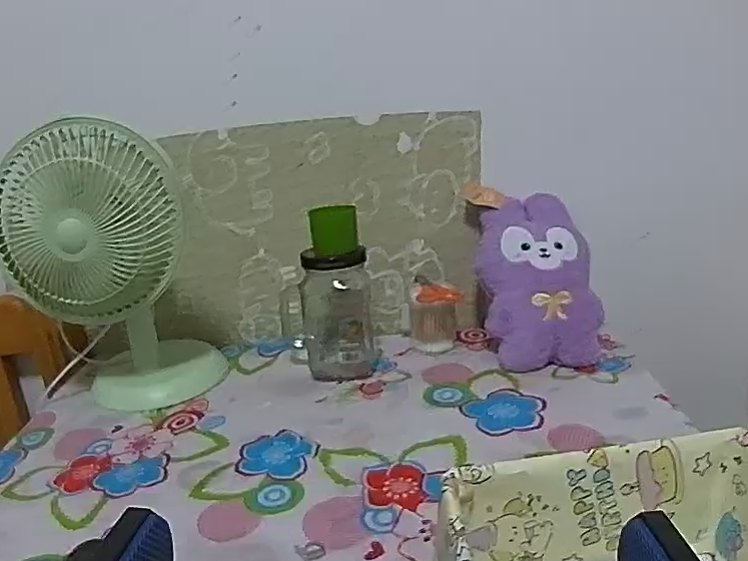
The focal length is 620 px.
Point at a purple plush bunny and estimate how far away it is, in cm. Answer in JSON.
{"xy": [546, 312], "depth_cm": 66.2}
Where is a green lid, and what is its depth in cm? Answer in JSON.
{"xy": [334, 225], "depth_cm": 63.8}
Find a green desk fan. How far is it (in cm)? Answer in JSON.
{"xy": [84, 203], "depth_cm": 52.1}
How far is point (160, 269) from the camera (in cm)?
58.3
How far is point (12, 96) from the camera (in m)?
0.68
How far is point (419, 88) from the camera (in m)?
0.71
